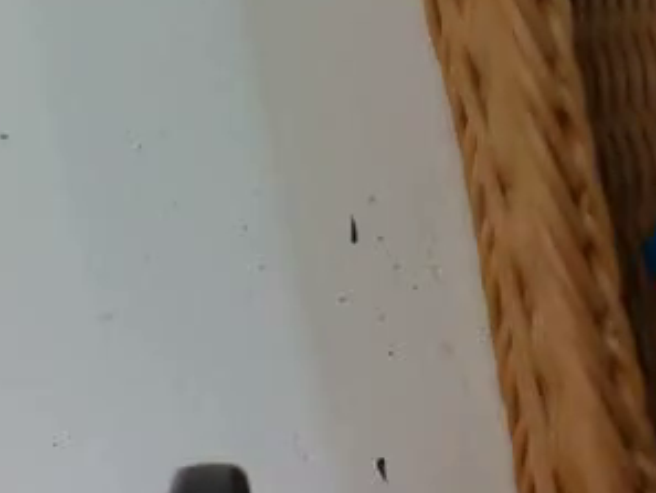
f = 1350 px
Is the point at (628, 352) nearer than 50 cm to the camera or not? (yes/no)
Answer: Yes.
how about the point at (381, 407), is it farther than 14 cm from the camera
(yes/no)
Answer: Yes.
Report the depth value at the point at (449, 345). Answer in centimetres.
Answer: 33.0 cm.
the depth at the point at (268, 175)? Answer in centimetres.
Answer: 31.1 cm.
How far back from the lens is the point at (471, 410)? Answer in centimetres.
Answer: 33.0 cm.
